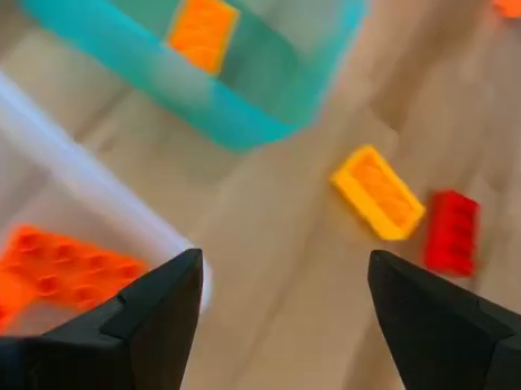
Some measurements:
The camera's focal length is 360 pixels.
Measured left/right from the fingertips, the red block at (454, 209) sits 14.4 cm to the right.
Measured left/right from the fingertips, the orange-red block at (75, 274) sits 9.9 cm to the left.
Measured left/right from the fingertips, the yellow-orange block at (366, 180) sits 6.6 cm to the right.
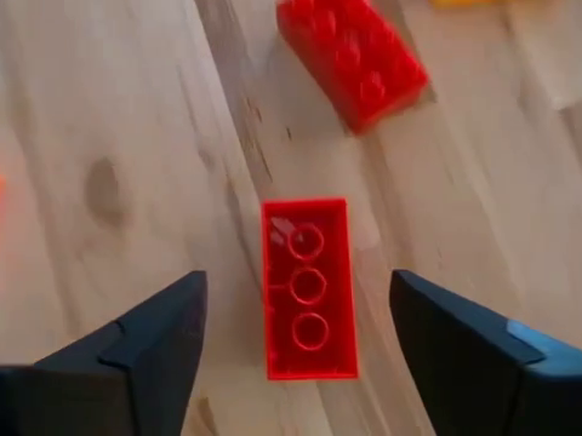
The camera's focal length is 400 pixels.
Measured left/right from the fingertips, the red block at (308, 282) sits 0.5 cm to the right.
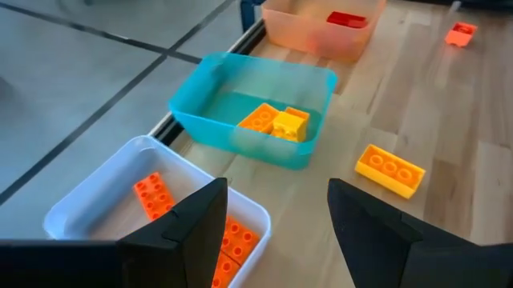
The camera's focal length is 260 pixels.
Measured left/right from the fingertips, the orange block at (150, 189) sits 13.6 cm to the left.
